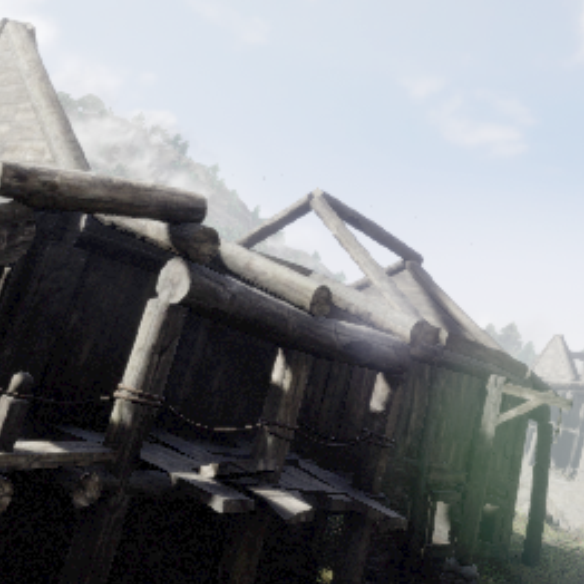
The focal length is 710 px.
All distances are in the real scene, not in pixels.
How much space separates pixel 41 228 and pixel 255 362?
13.4 ft

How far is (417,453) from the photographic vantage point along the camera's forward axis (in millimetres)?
15851

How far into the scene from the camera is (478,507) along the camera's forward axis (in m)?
13.9

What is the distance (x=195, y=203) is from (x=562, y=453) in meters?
44.2

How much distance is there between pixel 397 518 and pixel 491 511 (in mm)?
10183

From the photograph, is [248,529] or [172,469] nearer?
[172,469]

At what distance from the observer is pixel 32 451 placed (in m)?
6.87

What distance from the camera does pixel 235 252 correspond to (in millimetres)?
10657

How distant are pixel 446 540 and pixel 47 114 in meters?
12.8

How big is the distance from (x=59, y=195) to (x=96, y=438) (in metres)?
3.12

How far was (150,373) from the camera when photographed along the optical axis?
7643mm

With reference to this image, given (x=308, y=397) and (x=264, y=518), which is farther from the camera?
(x=308, y=397)

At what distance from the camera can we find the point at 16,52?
1215 cm

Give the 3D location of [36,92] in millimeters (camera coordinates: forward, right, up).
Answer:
(11246, -4121, 3244)

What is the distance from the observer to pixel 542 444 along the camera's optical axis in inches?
826

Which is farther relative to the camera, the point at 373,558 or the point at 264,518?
the point at 373,558

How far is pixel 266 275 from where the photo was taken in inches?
397

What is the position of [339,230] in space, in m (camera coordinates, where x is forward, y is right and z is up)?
(18.69, 1.24, 1.68)

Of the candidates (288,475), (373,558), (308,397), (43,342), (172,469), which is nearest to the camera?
(172,469)

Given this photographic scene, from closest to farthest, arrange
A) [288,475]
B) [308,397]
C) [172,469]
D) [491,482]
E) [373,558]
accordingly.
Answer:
[172,469], [288,475], [308,397], [373,558], [491,482]

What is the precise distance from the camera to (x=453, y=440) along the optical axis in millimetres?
17024

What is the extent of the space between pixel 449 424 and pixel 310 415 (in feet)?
16.4

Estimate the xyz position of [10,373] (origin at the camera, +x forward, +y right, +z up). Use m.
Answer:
(8.82, -3.45, -0.96)
